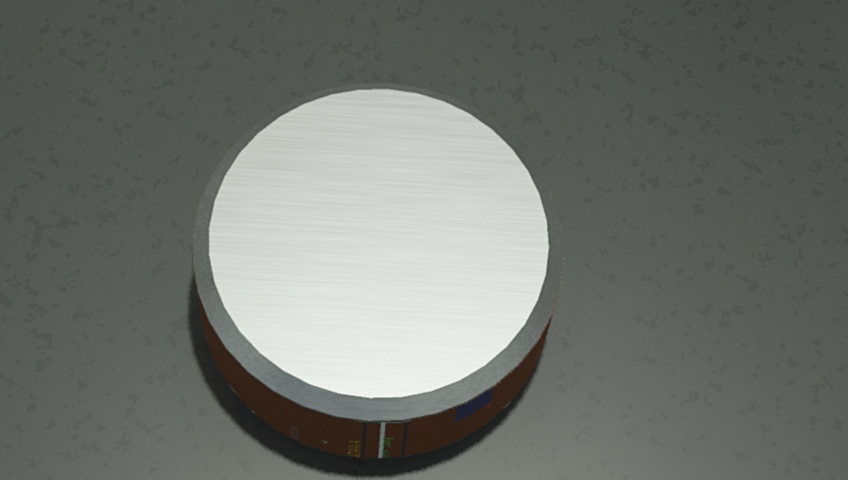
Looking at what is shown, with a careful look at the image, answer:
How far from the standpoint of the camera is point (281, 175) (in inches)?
16.59

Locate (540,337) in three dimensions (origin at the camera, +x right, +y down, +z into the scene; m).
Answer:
(0.026, 0.022, 0.414)

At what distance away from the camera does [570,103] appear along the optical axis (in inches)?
18.63

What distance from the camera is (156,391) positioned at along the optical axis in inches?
17.13

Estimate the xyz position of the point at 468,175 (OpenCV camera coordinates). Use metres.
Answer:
(0.010, -0.015, 0.424)

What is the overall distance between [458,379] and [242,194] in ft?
0.216

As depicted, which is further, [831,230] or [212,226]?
[831,230]

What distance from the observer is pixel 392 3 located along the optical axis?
1.585 ft

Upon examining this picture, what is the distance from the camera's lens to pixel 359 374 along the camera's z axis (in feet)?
1.319

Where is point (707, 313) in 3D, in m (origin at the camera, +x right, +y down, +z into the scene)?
(0.070, 0.018, 0.450)

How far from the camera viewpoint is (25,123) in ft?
1.520

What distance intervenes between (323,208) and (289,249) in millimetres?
13

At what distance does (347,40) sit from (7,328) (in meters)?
0.115

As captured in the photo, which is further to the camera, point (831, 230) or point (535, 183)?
point (831, 230)

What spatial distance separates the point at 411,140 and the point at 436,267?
0.033 meters

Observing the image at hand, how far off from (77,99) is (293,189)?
79mm

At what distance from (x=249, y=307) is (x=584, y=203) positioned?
0.099 metres

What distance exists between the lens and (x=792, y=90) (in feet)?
1.568

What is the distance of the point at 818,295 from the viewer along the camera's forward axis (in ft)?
1.488

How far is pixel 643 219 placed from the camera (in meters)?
0.460
